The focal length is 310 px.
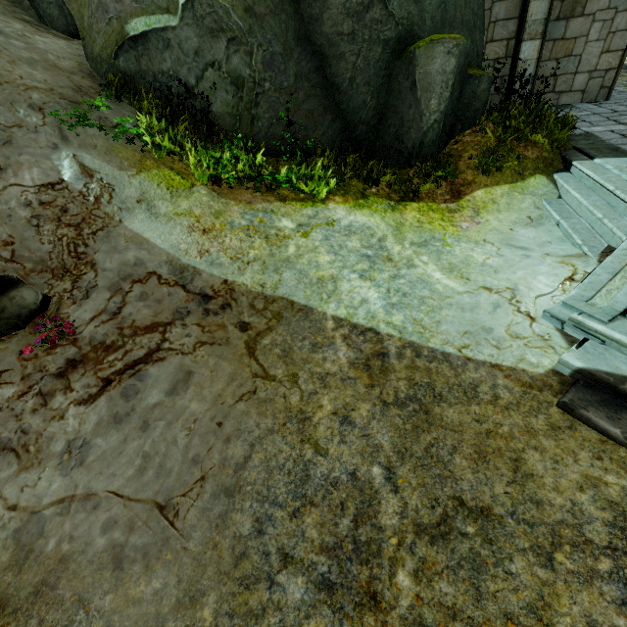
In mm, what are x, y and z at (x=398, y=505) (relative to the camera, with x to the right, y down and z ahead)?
(809, 1829, 2994)

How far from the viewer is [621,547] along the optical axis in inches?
95.3

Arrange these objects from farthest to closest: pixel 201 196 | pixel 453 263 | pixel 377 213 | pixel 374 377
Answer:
pixel 377 213 > pixel 201 196 > pixel 453 263 > pixel 374 377

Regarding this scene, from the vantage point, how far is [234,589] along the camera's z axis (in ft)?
9.14

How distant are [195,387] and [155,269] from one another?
199cm

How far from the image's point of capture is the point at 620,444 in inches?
114

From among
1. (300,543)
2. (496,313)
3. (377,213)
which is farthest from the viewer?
(377,213)

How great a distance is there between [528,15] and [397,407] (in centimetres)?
1065

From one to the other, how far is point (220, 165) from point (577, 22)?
35.2 feet

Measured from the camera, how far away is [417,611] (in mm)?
2473

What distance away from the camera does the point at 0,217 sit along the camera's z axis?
15.1 feet

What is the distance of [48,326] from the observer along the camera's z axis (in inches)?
160

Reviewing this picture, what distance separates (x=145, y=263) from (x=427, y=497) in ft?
15.5

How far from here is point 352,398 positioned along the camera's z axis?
3.73 metres

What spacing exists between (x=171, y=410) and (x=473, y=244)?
17.4 ft

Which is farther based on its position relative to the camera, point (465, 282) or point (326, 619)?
point (465, 282)

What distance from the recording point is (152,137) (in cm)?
603

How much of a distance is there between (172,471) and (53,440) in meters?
1.38

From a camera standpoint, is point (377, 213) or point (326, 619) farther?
point (377, 213)

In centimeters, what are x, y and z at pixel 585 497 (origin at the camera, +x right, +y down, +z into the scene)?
(234, 158, 270)

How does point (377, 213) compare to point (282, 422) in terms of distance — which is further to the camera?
point (377, 213)

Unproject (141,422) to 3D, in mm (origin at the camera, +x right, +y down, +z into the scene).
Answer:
(-1970, 1252, 3592)

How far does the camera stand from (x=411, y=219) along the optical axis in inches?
237
